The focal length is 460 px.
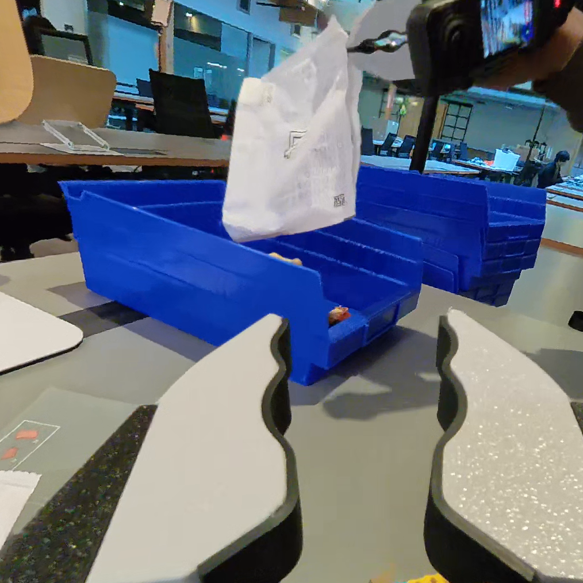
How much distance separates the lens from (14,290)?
1.611 ft

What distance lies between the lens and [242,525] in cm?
6.7

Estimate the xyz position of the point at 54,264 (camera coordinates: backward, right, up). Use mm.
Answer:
(-569, -253, 22)

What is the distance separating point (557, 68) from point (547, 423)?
16.22 inches

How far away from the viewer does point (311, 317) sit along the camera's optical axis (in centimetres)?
35.2

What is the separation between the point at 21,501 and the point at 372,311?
288 millimetres

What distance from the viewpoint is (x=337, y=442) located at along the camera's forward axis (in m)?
0.313

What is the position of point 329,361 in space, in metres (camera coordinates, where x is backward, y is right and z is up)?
(-0.358, 0.032, -0.057)

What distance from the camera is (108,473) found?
0.264 ft

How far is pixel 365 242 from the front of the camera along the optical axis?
21.09 inches

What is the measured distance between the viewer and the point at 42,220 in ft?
6.920

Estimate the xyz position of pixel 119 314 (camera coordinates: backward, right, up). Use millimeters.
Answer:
(-465, -154, -26)

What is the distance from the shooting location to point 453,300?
0.637 metres

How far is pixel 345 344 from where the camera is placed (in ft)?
1.216
